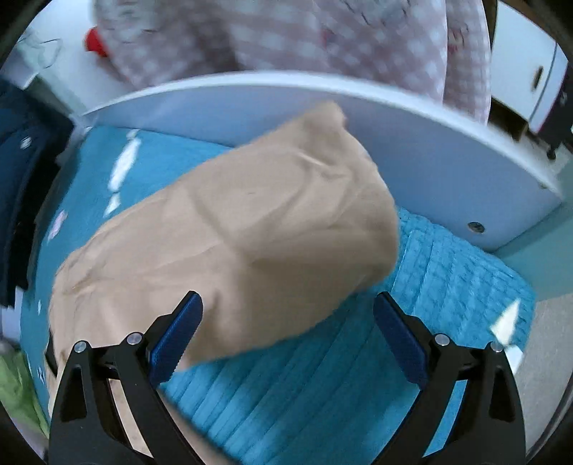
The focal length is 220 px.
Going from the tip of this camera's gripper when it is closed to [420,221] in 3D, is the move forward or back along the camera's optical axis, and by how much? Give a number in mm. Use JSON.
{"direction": "forward", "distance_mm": 25}

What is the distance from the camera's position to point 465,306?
0.120 m

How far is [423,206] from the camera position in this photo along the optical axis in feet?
0.472

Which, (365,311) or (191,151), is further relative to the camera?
(191,151)

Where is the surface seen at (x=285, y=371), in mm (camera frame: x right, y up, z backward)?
(-1, -98, -135)

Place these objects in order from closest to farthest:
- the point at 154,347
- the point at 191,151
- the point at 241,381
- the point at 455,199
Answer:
1. the point at 154,347
2. the point at 455,199
3. the point at 241,381
4. the point at 191,151

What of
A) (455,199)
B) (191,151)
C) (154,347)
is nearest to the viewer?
(154,347)

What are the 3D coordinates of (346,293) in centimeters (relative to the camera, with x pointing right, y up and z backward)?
(4.0, -3.9, -13.8)

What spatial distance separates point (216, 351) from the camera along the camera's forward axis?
13.7 cm

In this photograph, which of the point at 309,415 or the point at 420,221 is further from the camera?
the point at 420,221

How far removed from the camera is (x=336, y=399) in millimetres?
120

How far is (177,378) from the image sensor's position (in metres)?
0.143

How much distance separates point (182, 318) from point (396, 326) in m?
0.095

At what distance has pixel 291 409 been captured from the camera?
0.402 feet

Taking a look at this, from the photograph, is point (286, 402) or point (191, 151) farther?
point (191, 151)

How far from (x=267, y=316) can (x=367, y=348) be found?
2.87 inches

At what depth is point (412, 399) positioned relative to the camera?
0.105 metres

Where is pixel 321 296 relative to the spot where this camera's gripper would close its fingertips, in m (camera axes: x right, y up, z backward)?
(0.022, -0.004, -0.010)

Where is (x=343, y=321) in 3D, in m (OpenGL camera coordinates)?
(0.040, -0.061, -0.140)

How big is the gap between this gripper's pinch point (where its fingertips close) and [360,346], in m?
0.064

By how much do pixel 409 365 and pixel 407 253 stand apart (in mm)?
98

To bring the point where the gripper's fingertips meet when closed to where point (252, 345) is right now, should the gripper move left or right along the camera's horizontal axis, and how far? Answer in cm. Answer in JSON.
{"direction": "left", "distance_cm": 2.4}

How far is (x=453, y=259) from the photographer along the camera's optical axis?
0.136m

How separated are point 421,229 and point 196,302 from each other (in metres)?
0.164

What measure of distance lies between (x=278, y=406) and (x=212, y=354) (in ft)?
0.205

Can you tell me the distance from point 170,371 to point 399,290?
14.7cm

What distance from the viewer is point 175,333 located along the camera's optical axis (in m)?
0.079
